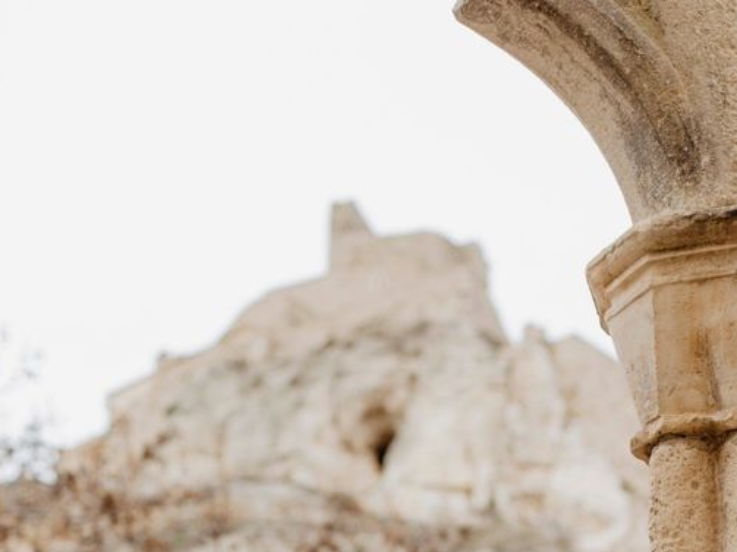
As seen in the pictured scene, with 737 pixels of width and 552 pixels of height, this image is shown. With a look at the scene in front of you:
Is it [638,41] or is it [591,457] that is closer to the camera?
[638,41]

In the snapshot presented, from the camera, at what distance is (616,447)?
24.8m

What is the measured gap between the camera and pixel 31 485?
955 cm

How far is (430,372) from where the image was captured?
25635 millimetres

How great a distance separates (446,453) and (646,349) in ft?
69.2

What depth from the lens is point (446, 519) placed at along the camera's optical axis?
22.9m

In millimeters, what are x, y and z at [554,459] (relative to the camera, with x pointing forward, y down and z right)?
(24022, 3231, 3283)

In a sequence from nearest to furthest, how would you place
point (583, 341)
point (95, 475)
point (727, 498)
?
point (727, 498) < point (95, 475) < point (583, 341)

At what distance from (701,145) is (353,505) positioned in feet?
67.1

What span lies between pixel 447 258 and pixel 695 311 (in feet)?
91.1

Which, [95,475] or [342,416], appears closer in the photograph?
[95,475]

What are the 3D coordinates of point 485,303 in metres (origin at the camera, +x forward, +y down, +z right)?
(29.46, 0.60, 2.53)

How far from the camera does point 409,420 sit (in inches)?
992

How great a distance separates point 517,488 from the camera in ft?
76.9

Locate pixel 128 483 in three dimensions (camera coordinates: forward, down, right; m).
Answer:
(16.43, 2.49, -2.88)

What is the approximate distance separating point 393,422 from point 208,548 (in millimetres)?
5881

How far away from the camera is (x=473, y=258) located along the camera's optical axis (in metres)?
31.7

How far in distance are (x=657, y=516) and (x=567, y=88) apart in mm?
1197

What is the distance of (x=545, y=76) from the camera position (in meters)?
3.62

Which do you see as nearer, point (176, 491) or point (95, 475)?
point (95, 475)

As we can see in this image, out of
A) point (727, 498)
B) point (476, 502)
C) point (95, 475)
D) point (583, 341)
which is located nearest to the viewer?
point (727, 498)

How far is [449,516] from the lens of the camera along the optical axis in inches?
905

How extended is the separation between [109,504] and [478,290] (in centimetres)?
1978
